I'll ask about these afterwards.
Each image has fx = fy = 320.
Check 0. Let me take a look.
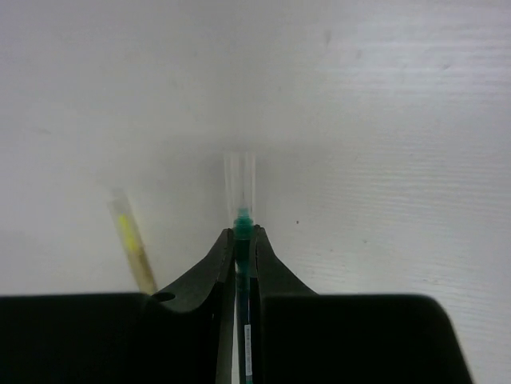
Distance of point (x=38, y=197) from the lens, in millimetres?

240mm from the camera.

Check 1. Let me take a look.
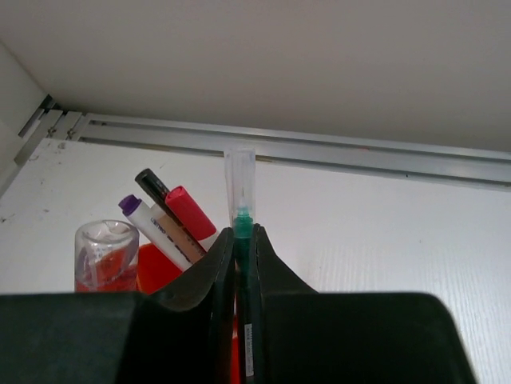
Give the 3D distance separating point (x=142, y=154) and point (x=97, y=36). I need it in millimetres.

It's about 130mm.

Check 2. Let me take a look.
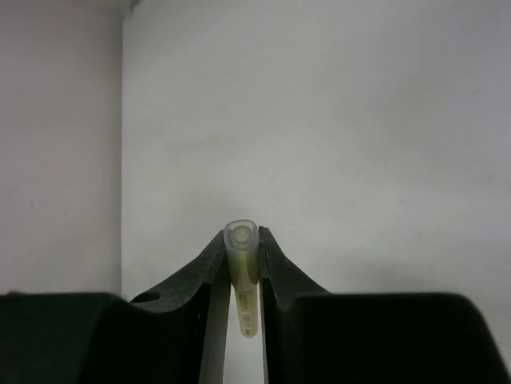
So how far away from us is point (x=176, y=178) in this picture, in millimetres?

Estimated at 537mm.

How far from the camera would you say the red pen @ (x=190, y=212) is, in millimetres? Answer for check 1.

The camera is 160mm from the red pen @ (x=190, y=212).

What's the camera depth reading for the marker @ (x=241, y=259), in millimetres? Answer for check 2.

127mm from the camera.

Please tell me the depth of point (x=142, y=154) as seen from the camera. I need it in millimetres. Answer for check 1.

I'd estimate 367mm.

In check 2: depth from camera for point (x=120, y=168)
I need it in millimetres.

787mm, roughly.

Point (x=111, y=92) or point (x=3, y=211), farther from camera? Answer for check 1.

Point (x=111, y=92).

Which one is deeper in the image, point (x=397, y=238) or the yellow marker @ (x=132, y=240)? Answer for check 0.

the yellow marker @ (x=132, y=240)

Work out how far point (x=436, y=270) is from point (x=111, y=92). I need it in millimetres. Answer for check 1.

Around 418mm.

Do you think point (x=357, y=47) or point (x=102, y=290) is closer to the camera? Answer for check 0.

point (x=357, y=47)

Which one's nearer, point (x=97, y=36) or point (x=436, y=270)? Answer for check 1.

Point (x=436, y=270), it seems.

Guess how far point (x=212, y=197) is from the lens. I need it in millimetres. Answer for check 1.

It's 328mm away.

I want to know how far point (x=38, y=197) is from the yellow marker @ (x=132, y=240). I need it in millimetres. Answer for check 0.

About 83mm apart.

